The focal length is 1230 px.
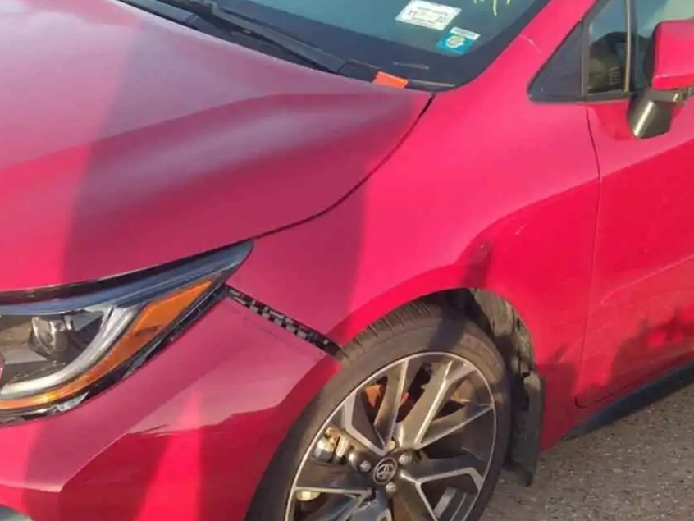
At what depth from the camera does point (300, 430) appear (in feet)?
7.51

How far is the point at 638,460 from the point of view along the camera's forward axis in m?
3.35

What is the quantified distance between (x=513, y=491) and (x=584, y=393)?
1.19ft

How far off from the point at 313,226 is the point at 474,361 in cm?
54

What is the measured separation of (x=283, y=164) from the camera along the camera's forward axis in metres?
2.34

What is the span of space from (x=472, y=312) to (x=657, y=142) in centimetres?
62

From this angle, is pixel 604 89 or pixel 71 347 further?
pixel 604 89

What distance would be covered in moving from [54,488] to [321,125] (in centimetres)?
88

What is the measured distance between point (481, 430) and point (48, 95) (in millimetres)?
1174

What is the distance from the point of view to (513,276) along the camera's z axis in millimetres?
2594

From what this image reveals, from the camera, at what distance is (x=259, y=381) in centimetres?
217

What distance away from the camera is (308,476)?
239cm

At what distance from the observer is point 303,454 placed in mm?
2316

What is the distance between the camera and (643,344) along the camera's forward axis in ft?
10.1

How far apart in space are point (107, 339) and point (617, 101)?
1.33m

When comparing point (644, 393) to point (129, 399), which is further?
point (644, 393)

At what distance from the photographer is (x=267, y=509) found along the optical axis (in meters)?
2.31

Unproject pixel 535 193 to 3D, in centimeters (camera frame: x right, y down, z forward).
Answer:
(40, -14, 259)

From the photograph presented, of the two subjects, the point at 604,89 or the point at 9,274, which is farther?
the point at 604,89

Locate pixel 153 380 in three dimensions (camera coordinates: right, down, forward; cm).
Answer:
(-33, 20, 209)

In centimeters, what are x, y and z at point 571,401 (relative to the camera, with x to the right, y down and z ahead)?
(54, 34, 294)
